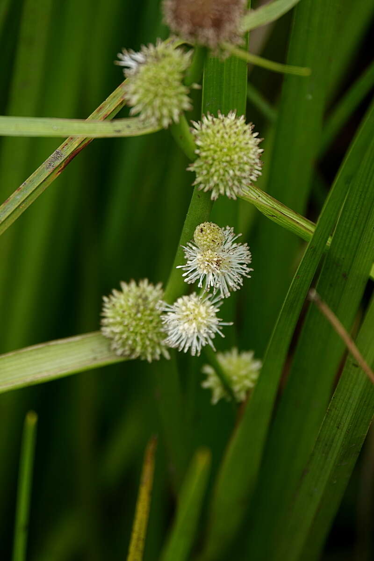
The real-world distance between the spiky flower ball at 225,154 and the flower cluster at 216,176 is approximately 5 millimeters.
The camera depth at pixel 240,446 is 213 millimeters.
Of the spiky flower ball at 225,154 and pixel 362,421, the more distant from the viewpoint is pixel 362,421.
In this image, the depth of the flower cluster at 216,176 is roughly 157 millimeters.
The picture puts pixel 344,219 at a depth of 180 millimeters.
